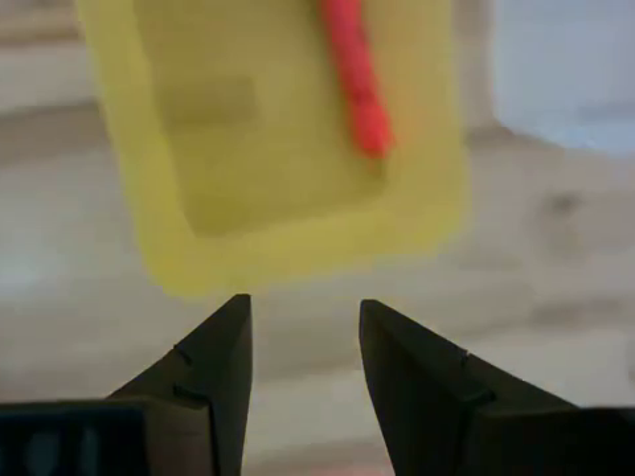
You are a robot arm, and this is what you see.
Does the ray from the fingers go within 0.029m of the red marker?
no
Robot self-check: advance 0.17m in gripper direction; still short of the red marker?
no
